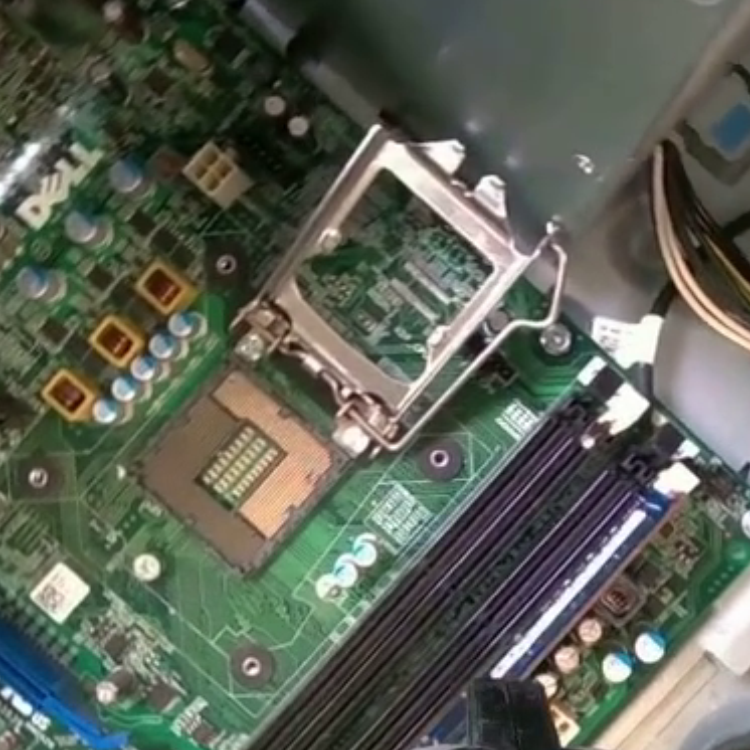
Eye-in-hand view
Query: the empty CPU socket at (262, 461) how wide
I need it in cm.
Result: About 4.1cm.
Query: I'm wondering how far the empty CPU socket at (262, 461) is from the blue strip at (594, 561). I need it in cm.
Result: About 8.9cm.
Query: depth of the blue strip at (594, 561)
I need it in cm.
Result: About 19.1cm.
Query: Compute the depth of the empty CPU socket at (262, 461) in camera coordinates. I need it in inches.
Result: About 8.2in.
